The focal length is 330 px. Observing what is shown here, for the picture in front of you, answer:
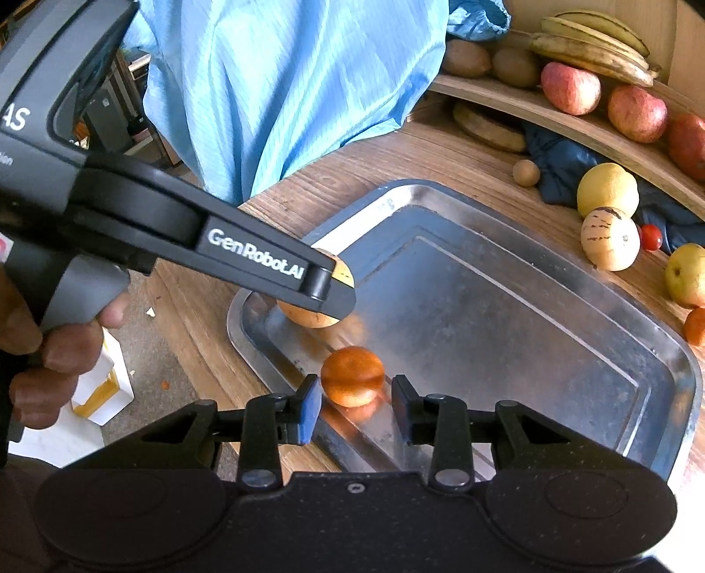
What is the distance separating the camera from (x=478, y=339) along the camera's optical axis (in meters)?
0.193

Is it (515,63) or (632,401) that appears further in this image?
(515,63)

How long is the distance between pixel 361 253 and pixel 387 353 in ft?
0.279

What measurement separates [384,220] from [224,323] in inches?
5.81

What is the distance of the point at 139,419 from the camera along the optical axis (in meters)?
0.916

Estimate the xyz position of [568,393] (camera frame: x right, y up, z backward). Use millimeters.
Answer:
(126, -53, -163)

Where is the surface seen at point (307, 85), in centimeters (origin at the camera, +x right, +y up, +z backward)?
(-5.1, 22.6, -28.6)

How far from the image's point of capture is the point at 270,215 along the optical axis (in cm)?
29.0

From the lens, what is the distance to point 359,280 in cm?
23.1

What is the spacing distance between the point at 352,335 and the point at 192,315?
0.416 ft

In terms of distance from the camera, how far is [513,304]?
0.666 feet

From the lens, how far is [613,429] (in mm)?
142

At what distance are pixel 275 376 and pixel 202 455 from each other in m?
0.117

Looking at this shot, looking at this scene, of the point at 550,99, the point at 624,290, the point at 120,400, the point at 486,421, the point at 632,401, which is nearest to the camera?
the point at 486,421

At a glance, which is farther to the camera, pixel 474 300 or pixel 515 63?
pixel 515 63

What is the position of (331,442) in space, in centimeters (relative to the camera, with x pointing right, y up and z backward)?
(-1.3, -7.0, -15.7)

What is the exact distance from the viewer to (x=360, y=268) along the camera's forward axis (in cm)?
23.8

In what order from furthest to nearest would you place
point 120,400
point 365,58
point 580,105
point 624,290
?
point 120,400 → point 365,58 → point 580,105 → point 624,290

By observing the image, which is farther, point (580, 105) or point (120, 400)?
point (120, 400)

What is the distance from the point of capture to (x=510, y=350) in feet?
0.609

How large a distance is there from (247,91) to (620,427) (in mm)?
415

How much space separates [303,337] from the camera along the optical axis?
8.25 inches

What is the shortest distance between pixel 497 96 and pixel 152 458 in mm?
376
